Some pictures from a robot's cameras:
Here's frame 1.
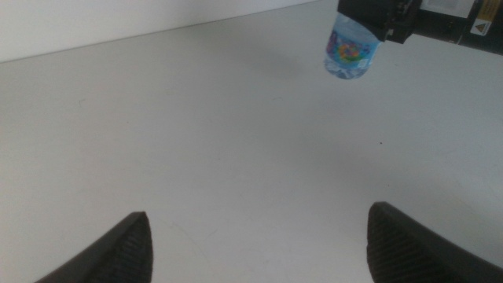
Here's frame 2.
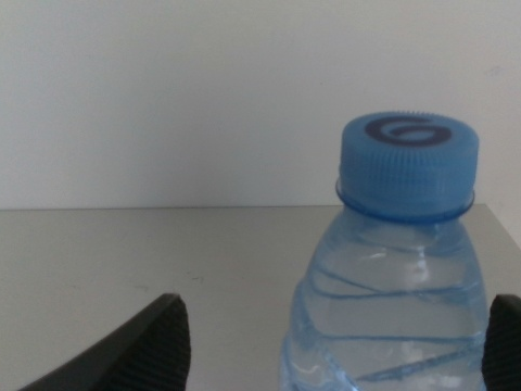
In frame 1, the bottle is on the right.
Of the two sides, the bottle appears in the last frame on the right.
